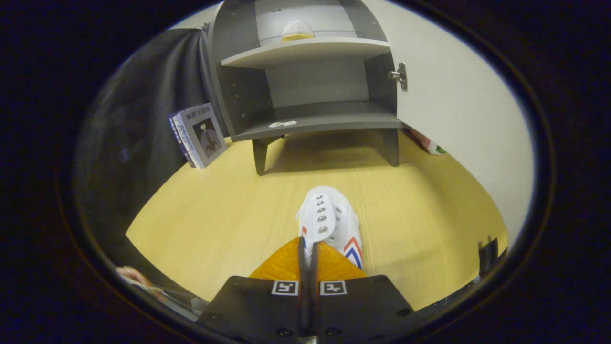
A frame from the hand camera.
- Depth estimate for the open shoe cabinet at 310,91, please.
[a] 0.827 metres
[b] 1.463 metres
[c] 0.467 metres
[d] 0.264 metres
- c
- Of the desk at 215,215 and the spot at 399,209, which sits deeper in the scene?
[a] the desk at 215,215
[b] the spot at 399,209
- a
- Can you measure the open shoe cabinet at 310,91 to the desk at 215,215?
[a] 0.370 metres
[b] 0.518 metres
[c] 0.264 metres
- b
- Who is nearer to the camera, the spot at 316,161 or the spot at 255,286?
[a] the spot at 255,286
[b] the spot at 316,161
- a
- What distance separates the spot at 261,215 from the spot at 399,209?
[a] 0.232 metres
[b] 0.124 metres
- a
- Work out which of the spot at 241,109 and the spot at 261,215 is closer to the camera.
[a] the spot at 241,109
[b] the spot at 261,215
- b
